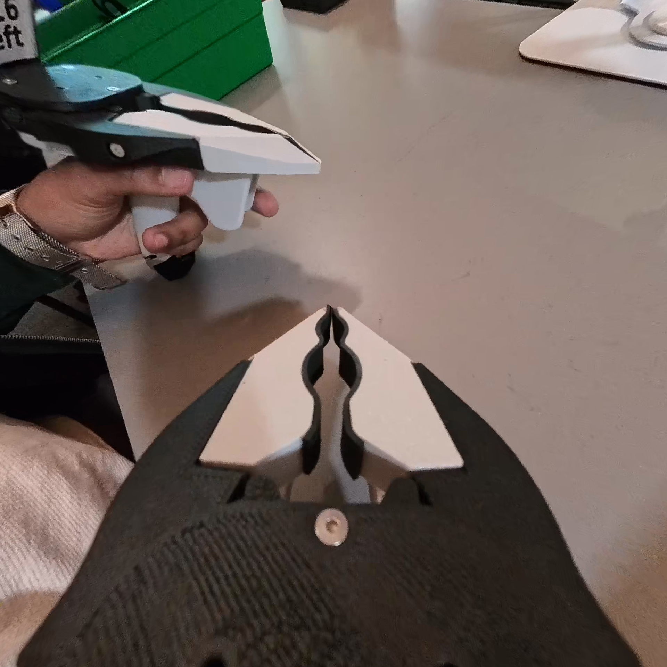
The green bin located at x=162, y=39: more than 10 cm from the lens or not? Reply YES or NO.
YES.

The point at x=266, y=380: more than 20 cm from the lens or not? Reply YES or NO.
NO.

The point at x=249, y=344: more than 10 cm from the lens or not? Reply YES or NO.
YES.

